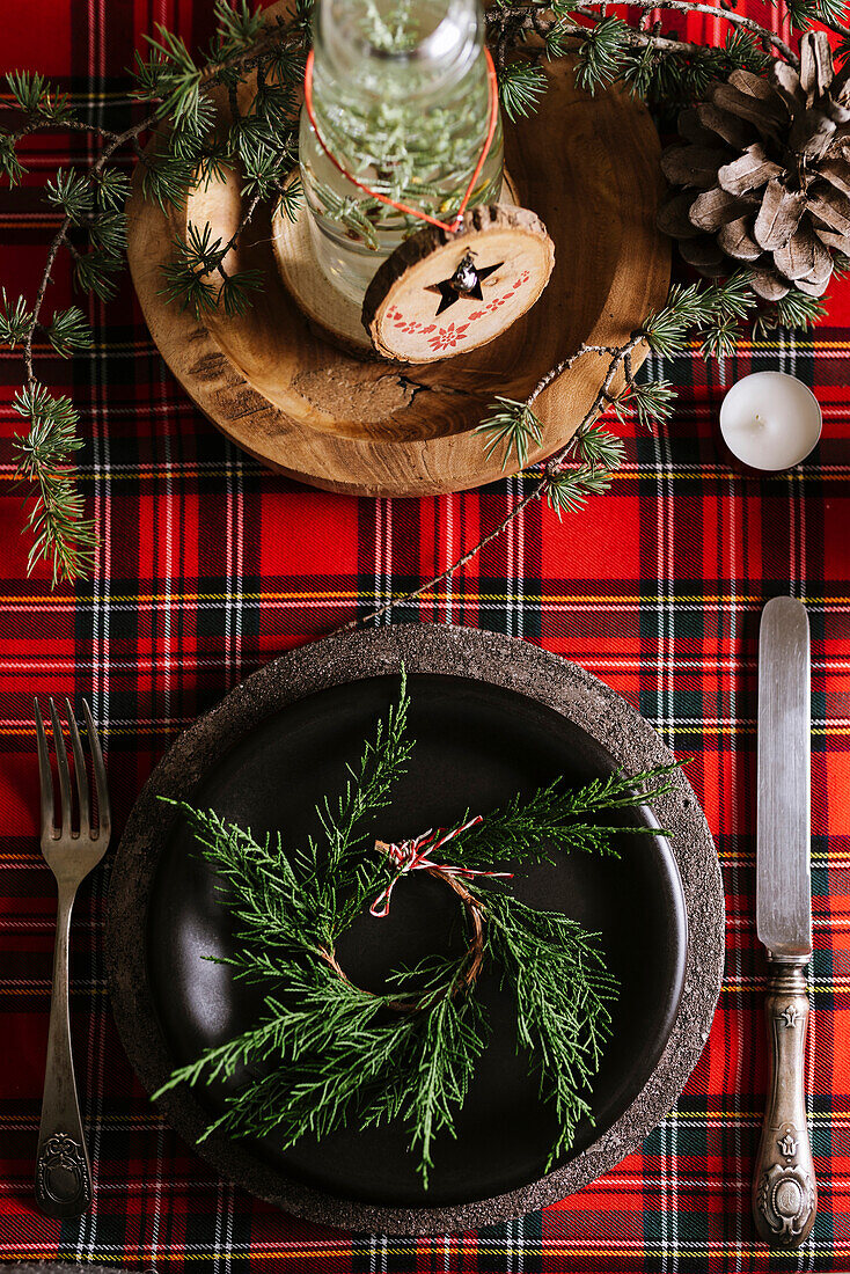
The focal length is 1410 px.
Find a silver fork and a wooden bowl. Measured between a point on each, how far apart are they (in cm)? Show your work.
Silver fork: pixel (71, 871), depth: about 54.6 cm
Wooden bowl: pixel (448, 396), depth: about 52.6 cm
Offset across the image: about 23.3 cm
Depth offset = 54.6 - 52.6 = 2.0 cm
Straight-line distance = sqrt(offset across the image^2 + depth offset^2) = sqrt(23.3^2 + 2.0^2) = 23.4 cm
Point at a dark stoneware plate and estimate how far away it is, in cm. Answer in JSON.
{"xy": [424, 916], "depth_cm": 52.8}
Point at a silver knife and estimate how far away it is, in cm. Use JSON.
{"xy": [784, 919], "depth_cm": 54.5}
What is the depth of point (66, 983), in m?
0.54
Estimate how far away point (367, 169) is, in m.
0.43
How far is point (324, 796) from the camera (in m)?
0.53
